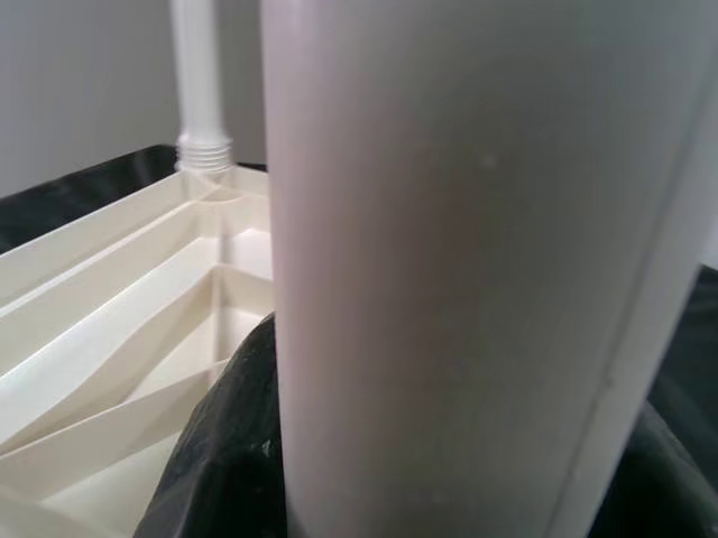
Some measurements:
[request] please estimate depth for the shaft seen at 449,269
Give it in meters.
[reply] That's 0.048 meters.
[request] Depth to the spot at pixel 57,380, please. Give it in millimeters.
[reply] About 217 millimeters.
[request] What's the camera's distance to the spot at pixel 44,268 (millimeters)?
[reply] That's 278 millimeters.
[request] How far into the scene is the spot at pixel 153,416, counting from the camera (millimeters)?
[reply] Looks like 207 millimeters.
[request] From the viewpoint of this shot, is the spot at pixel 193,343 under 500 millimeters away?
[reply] yes
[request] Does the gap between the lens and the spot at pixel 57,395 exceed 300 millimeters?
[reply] no
